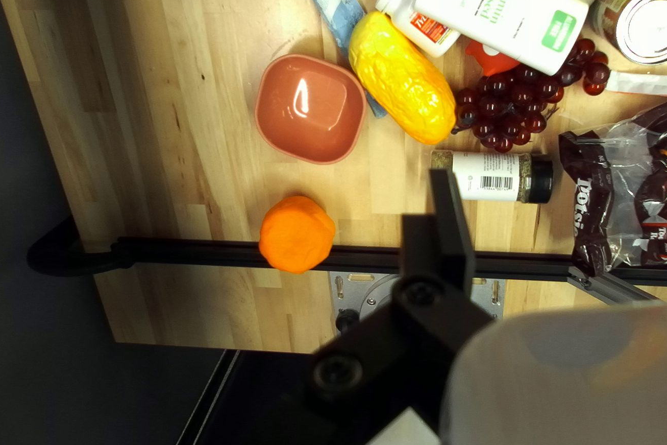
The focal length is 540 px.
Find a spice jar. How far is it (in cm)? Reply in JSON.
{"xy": [493, 176], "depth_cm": 46.8}
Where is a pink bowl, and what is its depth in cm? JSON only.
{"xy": [310, 112], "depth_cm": 49.6}
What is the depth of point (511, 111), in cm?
45.7
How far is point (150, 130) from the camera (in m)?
0.537
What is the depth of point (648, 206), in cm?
46.0
